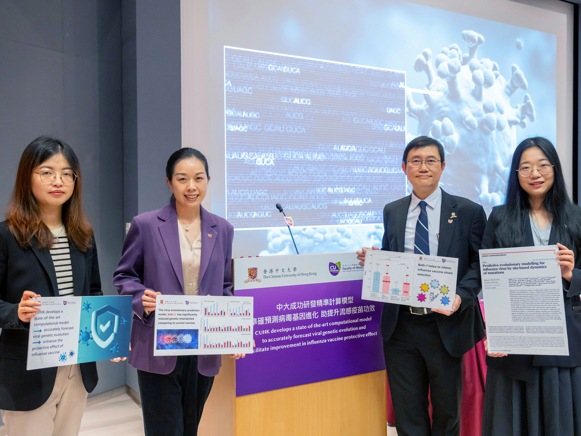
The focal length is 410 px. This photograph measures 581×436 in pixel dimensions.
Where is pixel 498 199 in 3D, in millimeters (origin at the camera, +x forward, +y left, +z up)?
(4768, -2423, 213)

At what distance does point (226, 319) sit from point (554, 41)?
18.3 feet

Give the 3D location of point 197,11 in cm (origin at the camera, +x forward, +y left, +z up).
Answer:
(318, 73, 162)

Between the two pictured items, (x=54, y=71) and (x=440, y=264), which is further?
(x=54, y=71)

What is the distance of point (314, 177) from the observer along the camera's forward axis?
12.0 feet

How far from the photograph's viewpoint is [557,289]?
154 cm

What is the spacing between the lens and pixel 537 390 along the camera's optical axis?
1.60 m

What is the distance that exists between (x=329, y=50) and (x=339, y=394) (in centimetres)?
292

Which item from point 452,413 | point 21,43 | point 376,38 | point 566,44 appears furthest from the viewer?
point 566,44

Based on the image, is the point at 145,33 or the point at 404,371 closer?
the point at 404,371

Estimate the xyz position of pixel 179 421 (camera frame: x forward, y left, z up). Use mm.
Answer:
(1513, 414, -759)

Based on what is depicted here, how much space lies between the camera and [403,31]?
4.08m

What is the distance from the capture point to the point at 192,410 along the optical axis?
157 cm

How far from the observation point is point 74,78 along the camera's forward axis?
3.18m

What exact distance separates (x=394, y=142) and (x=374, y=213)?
74 centimetres

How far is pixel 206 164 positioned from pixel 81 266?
0.59 meters

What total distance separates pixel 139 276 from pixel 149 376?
14.9 inches

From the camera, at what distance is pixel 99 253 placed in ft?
10.9

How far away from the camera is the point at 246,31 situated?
11.0ft

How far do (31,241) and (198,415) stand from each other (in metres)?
0.89

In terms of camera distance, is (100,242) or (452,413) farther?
(100,242)

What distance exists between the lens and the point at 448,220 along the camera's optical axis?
1841 millimetres

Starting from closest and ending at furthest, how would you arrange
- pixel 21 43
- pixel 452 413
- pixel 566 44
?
pixel 452 413
pixel 21 43
pixel 566 44
